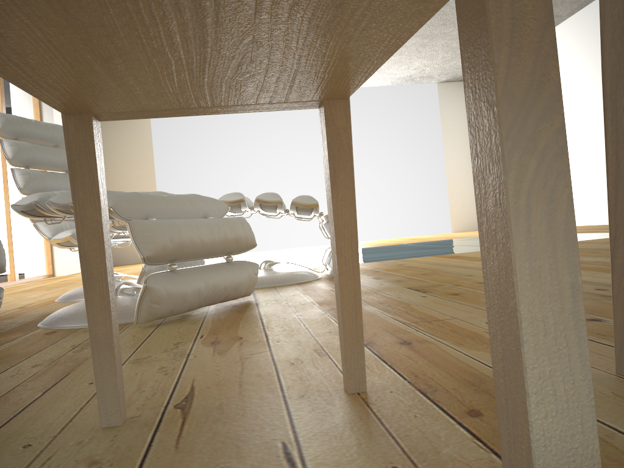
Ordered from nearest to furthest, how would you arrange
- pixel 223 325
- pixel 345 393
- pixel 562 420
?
1. pixel 562 420
2. pixel 345 393
3. pixel 223 325

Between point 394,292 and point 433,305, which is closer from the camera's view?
point 433,305

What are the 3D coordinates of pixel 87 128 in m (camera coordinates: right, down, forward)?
(-0.27, -0.11, 0.65)

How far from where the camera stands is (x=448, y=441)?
540mm

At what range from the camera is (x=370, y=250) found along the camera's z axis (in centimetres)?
501

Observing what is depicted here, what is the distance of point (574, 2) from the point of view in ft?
19.3

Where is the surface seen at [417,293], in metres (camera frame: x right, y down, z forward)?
(0.33, 0.24, 1.69)

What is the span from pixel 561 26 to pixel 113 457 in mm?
7207

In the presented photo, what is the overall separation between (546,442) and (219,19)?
35 cm

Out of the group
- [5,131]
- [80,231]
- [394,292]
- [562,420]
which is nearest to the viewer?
[562,420]

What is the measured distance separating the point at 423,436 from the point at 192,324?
102 cm

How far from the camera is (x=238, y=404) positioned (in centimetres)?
72

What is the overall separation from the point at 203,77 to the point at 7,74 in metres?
0.18

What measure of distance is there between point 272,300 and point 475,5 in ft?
5.35

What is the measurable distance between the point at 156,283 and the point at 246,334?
1.25 ft

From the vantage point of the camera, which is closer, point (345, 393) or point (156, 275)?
point (345, 393)

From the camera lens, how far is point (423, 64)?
25.3 ft

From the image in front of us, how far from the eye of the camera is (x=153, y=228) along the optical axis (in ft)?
4.97

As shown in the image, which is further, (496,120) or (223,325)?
(223,325)

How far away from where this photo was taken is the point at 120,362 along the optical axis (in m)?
0.70

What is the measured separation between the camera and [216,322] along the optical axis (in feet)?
4.83

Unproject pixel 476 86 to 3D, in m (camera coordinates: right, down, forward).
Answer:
(0.10, -0.08, 0.32)

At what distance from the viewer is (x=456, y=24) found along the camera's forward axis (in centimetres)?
622
